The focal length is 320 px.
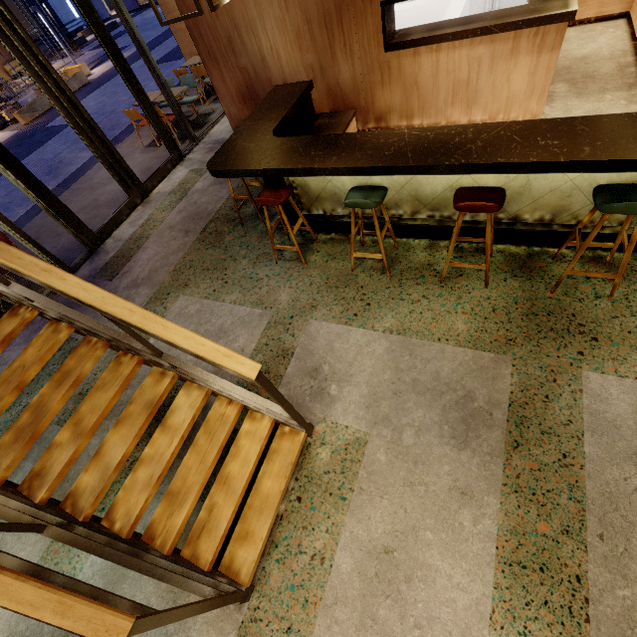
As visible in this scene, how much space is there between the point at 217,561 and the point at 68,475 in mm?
1949

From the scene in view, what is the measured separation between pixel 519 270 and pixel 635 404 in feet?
4.88

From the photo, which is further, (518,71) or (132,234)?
(132,234)

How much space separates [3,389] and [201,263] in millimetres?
2801

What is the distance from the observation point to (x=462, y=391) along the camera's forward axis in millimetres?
2748

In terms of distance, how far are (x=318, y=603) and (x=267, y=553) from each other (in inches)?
19.3

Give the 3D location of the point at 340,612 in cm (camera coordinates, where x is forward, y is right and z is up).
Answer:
(214, 15, -197)

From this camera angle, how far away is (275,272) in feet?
13.7

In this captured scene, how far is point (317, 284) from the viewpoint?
3883 millimetres

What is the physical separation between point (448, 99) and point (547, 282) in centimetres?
343

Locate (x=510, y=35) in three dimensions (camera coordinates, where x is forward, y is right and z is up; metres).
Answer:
(4.03, 2.42, 3.58)

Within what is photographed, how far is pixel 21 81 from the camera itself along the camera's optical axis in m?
19.0

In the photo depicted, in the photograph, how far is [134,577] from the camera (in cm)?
257

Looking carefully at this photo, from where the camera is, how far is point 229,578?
224 centimetres

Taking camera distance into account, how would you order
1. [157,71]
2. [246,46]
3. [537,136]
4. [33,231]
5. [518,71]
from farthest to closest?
[33,231], [157,71], [246,46], [518,71], [537,136]

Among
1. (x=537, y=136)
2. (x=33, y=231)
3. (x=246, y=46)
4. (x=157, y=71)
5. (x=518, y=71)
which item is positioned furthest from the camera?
(x=33, y=231)

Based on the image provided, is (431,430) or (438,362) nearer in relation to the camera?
(431,430)

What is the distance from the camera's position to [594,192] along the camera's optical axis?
96.8 inches

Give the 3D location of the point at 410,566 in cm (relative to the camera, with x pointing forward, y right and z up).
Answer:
(218, 63, -170)

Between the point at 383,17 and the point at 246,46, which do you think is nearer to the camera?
the point at 383,17

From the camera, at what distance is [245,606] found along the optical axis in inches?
90.0

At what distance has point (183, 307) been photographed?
4254mm

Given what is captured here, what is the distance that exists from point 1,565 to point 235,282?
3.34m
